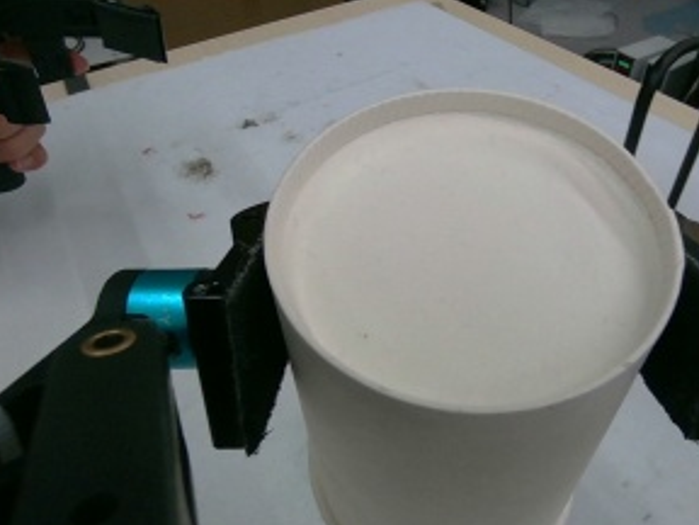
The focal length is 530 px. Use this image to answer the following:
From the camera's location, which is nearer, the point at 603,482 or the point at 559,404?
the point at 559,404

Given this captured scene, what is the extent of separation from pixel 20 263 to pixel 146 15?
175mm

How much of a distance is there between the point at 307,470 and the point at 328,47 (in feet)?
1.422

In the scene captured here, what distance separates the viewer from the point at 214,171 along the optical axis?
1.319ft

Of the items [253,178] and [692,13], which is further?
[692,13]

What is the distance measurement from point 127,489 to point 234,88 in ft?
1.580

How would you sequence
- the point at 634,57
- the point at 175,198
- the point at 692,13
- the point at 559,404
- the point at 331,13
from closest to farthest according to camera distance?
the point at 559,404, the point at 175,198, the point at 331,13, the point at 634,57, the point at 692,13

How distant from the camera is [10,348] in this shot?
0.986 ft

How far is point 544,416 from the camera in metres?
0.064

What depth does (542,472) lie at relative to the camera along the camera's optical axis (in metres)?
0.077

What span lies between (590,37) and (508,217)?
7.758 ft

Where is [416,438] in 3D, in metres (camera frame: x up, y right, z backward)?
(-0.024, 0.009, -0.070)

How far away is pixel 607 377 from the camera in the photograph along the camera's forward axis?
0.209ft

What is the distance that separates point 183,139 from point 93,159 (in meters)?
0.066

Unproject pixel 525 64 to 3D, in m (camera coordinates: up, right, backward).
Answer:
(0.192, 0.170, -0.494)

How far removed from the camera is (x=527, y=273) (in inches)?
3.01

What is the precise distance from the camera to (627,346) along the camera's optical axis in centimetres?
6.9

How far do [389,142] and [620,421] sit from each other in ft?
0.691

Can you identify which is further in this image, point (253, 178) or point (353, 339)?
point (253, 178)

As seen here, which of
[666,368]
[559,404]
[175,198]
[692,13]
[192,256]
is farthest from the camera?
[692,13]

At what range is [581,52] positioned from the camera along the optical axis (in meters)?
1.958

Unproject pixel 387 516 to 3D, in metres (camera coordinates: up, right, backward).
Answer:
(-0.044, 0.007, -0.091)

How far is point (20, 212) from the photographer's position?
1.261 feet
